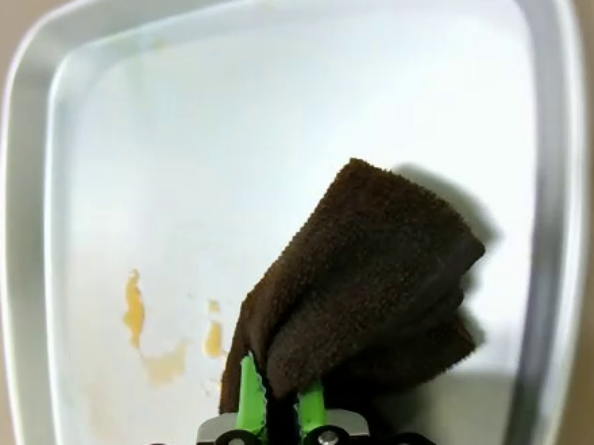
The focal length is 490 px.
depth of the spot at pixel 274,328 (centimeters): 12.9
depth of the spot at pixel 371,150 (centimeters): 17.6
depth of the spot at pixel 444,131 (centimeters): 16.2
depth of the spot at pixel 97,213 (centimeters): 25.5
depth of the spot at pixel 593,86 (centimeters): 13.6
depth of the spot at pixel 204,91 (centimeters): 21.4
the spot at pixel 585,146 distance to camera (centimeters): 12.2
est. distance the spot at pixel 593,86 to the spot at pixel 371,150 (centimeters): 8.2
